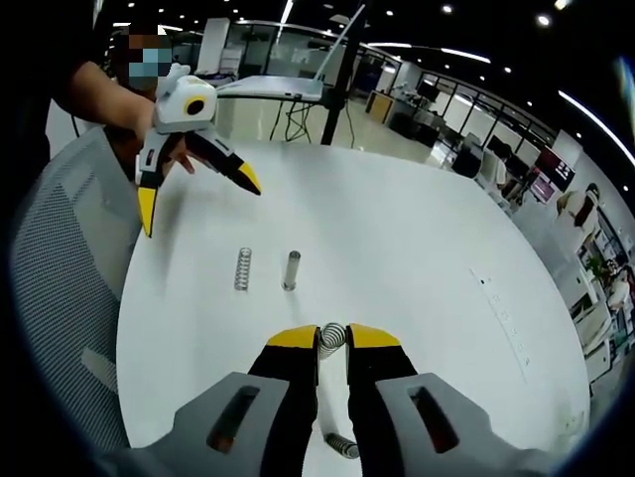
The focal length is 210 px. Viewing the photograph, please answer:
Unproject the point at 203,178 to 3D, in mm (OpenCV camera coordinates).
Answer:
(-232, -108, 340)

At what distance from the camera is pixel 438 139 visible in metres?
4.331

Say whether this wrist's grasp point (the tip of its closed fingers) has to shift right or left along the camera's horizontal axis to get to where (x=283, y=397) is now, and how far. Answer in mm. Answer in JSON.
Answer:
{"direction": "left", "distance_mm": 17}

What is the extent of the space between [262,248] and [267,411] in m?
0.238

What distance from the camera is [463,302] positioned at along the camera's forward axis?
285 mm

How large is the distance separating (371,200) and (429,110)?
528.6 centimetres

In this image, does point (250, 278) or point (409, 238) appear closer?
point (250, 278)

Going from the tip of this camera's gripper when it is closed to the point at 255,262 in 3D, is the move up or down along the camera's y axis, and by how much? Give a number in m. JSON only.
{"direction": "up", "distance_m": 0.028}

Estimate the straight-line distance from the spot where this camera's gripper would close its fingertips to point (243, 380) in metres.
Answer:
0.080

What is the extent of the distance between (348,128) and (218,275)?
367.9 centimetres

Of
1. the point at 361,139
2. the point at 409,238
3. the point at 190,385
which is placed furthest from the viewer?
the point at 361,139

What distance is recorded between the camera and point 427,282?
29.7cm

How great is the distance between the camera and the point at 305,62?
3.627 meters

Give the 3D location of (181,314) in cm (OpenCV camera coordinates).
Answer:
(-15.5, 8.4, 17.3)

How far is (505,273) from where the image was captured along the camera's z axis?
0.381 m

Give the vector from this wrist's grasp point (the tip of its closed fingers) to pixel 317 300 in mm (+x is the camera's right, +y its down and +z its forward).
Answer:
(-14, 13, 109)

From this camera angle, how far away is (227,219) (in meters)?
0.286

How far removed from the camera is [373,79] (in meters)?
4.341

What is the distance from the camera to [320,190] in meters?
0.400

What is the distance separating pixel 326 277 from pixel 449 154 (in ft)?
17.005

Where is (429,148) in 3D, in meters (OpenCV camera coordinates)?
(2.457, -2.074, 4.298)

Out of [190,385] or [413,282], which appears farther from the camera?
[413,282]

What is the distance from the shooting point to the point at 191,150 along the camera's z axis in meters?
0.217

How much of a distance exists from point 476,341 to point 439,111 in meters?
6.249

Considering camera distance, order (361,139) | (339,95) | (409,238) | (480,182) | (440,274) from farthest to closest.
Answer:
1. (361,139)
2. (480,182)
3. (339,95)
4. (409,238)
5. (440,274)

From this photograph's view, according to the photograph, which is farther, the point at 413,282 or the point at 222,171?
the point at 413,282

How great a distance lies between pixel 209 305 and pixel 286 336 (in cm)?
15.0
